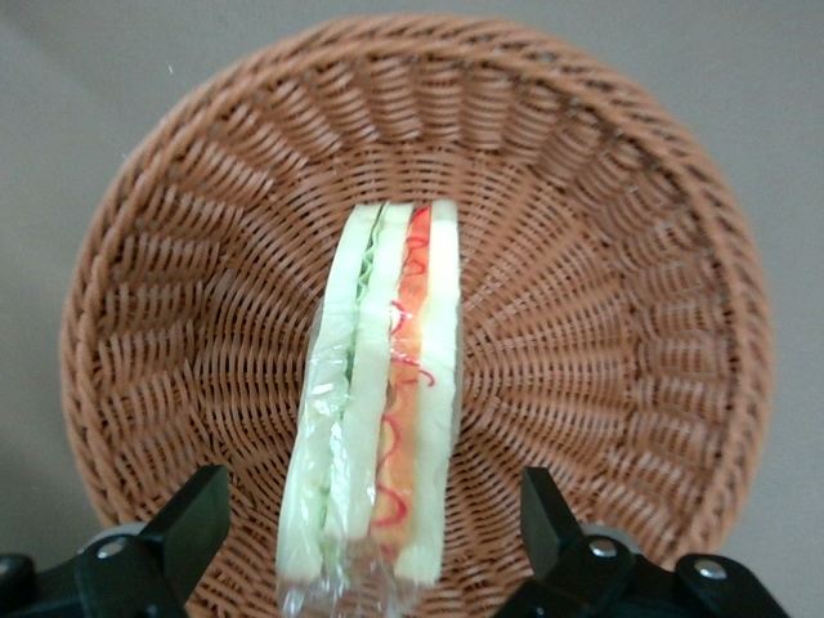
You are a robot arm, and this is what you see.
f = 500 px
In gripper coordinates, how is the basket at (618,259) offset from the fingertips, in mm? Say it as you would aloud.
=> One hundred eleven millimetres to the right, sixty-six millimetres up, eighty-nine millimetres forward
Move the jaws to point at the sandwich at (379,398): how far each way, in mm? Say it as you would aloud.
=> One millimetre to the right, twenty-seven millimetres up
